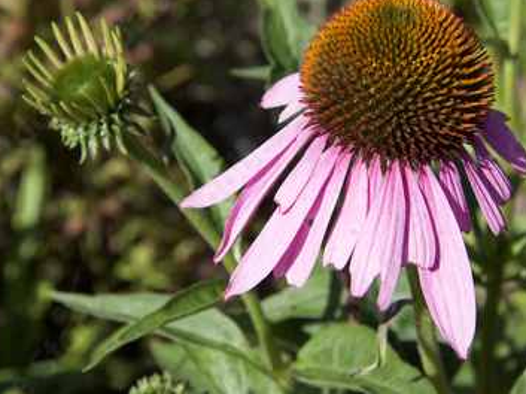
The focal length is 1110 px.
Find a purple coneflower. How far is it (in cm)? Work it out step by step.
Pixel: (379, 158)
Opposite edges: (301, 284), (441, 3)
Size in pixels = √((441 - 301)² + (284 - 3)²) = 314 px
True size ≈ 5.5 cm
Depth = focal length × true size / size in pixels = 1110 × 5.5 / 314 = 19.4 cm
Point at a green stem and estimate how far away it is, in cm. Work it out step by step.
Pixel: (215, 242)
Opposite edges: (125, 132), (289, 388)
Size in pixels = √((289 - 125)² + (388 - 132)²) = 304 px
True size ≈ 5.8 cm
Depth = focal length × true size / size in pixels = 1110 × 5.8 / 304 = 21.2 cm
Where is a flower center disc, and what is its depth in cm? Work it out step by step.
Pixel: (397, 78)
Opposite edges: (303, 64), (492, 93)
Size in pixels = √((492 - 303)² + (93 - 64)²) = 191 px
True size ≈ 3.4 cm
Depth = focal length × true size / size in pixels = 1110 × 3.4 / 191 = 19.8 cm
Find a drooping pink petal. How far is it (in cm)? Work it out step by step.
Pixel: (449, 272)
Opposite edges: (428, 166), (462, 358)
Size in pixels = √((462 - 428)² + (358 - 166)²) = 195 px
True size ≈ 3.2 cm
Depth = focal length × true size / size in pixels = 1110 × 3.2 / 195 = 18.2 cm
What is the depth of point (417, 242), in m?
0.181
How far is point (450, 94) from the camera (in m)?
0.193
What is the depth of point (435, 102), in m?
0.195
